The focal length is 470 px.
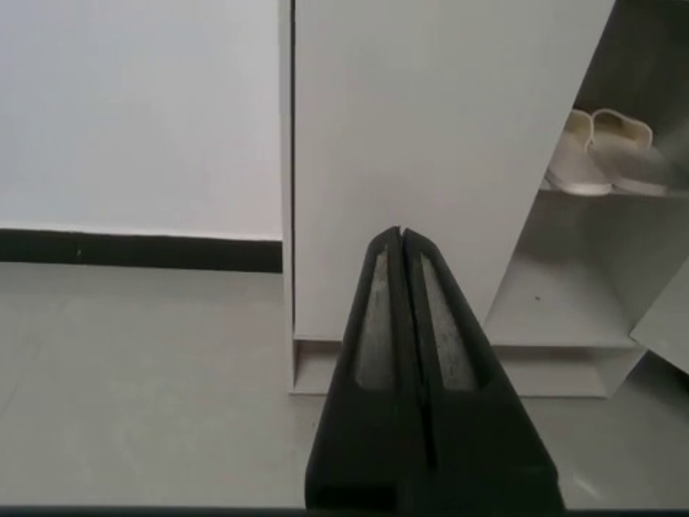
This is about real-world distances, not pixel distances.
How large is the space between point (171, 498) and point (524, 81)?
617mm

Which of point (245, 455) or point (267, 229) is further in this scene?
point (267, 229)

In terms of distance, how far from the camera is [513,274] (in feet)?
2.475

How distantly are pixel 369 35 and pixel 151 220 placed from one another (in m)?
0.624

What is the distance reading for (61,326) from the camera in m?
0.810

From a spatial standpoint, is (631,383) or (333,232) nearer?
(333,232)

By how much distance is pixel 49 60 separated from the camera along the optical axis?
0.673 metres

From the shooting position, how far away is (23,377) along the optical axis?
73.5cm

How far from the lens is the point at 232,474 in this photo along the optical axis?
0.642 metres

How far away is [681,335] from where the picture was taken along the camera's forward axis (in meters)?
0.612

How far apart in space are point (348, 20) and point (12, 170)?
69.6 centimetres

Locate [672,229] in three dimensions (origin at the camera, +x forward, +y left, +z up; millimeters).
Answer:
(624, -447, 40)

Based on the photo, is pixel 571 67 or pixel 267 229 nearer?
pixel 571 67

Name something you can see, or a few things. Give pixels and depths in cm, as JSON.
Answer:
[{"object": "shelf", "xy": [620, 191], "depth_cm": 55.6}]

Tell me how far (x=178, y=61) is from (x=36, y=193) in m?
0.364

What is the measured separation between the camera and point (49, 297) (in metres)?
0.853

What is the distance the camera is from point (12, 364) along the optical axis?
75.2cm

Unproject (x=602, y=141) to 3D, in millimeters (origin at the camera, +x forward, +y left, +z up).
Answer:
(617, -345, 157)
